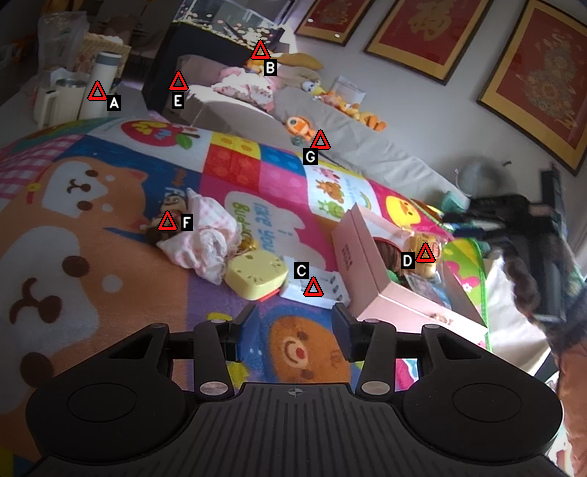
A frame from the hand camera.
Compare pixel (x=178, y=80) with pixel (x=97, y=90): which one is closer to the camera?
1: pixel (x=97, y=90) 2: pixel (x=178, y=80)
1
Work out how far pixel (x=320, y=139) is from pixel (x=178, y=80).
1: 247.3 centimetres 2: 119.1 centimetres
2
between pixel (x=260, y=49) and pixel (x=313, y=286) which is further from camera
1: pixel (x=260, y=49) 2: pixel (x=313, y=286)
1
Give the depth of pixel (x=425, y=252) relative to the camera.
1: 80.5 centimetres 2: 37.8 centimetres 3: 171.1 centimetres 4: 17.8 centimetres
2
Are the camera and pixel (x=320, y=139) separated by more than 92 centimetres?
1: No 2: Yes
2
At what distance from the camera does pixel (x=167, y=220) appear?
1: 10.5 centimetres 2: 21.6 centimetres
2
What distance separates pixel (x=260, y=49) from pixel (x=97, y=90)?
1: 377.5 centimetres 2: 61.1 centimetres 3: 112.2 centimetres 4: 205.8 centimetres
4
